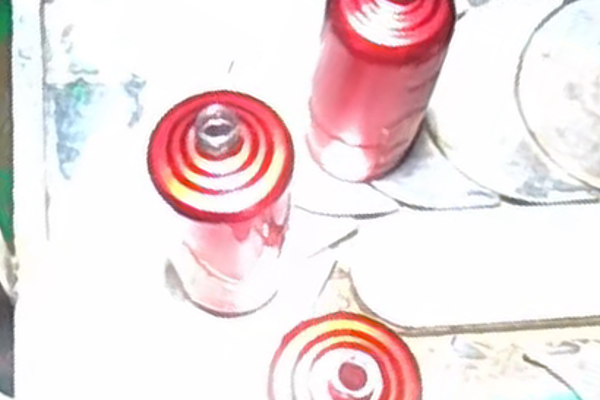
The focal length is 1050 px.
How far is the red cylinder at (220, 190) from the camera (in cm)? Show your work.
Edges: (204, 91), (257, 310)
Real size ~ 14.1 cm
Size in pixels = sqrt((257 - 204)**2 + (310 - 91)**2) = 225 px
Distance from the camera = focal length * real size / size in pixels = 1050 * 14.1 / 225 = 65.8 cm
